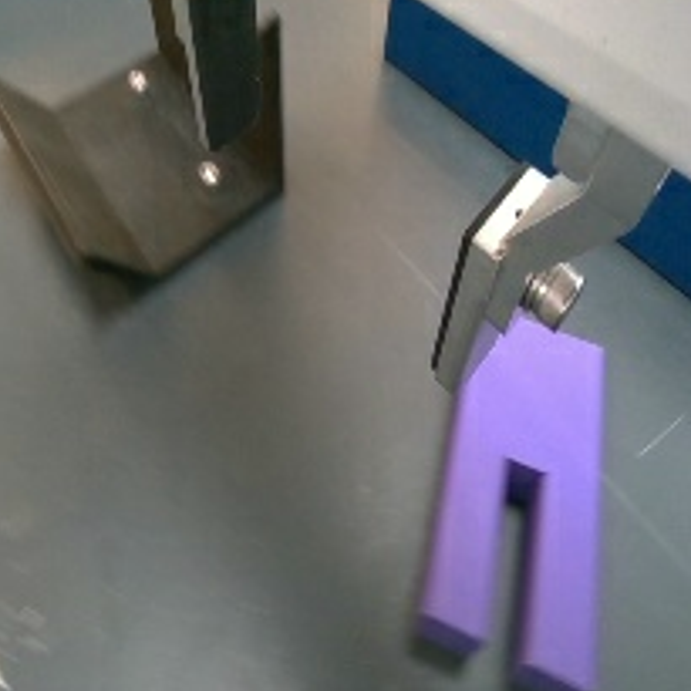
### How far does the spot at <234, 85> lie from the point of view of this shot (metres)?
0.156

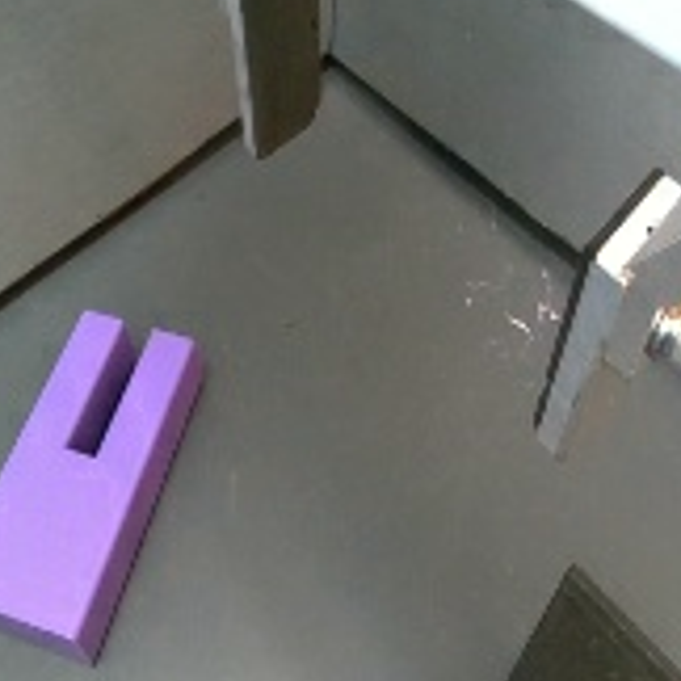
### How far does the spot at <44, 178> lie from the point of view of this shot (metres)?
0.319

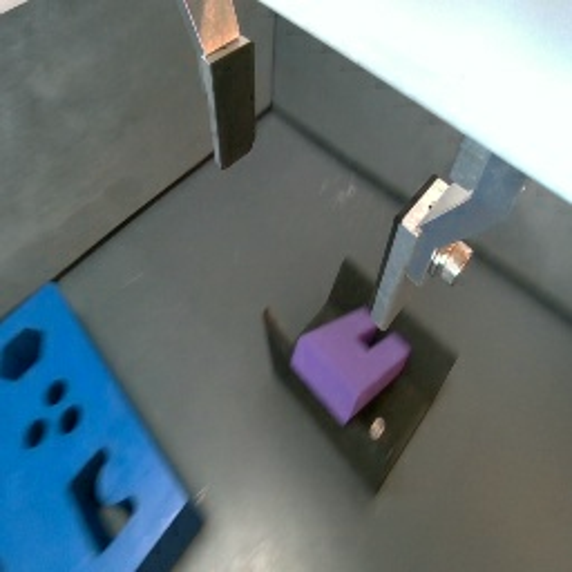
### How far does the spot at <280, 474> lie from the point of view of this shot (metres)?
0.291

